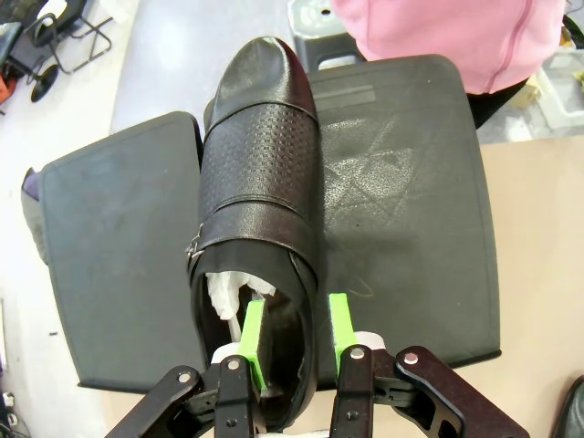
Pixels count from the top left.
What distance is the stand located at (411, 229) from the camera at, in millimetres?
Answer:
236
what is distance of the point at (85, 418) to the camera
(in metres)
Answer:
1.289
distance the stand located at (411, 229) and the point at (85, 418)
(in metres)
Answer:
1.895
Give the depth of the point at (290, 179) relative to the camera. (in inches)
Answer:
7.1
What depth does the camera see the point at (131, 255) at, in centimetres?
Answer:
27.2
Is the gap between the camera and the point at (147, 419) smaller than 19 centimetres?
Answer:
yes
